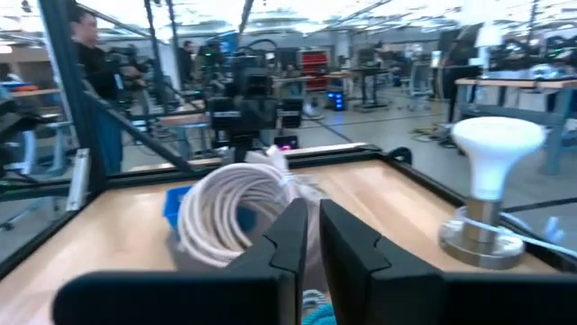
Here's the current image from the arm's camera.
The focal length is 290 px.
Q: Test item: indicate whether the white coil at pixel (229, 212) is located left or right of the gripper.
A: Left.
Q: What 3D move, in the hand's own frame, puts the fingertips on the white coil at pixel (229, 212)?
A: Left: 8.0 cm; down: 12.4 cm; forward: 21.0 cm.
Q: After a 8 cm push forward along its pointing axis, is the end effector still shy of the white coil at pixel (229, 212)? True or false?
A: True.
